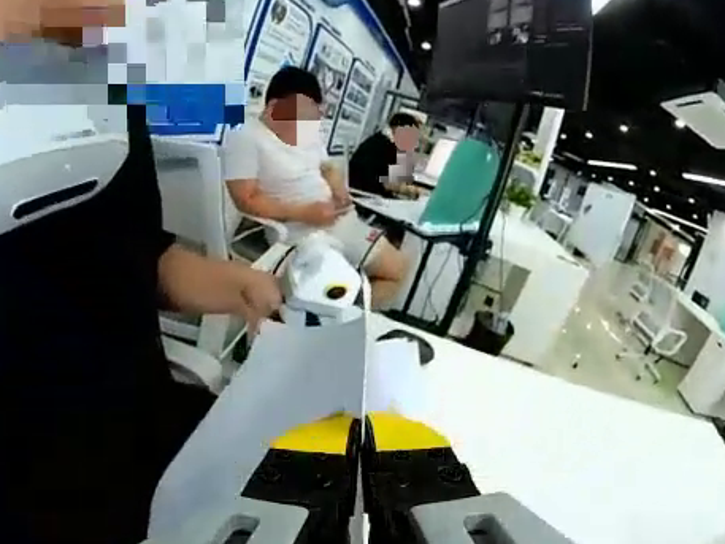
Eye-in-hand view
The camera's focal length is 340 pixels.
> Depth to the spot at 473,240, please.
88.7 centimeters
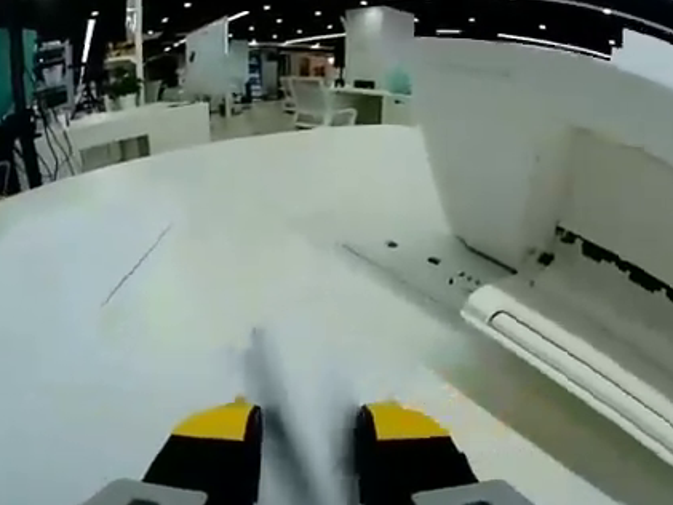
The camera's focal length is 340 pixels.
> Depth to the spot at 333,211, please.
30.6 centimeters
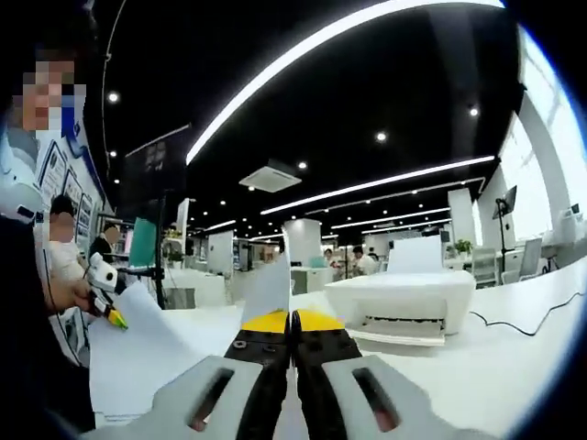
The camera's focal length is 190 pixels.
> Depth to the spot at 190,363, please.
27.0 centimeters
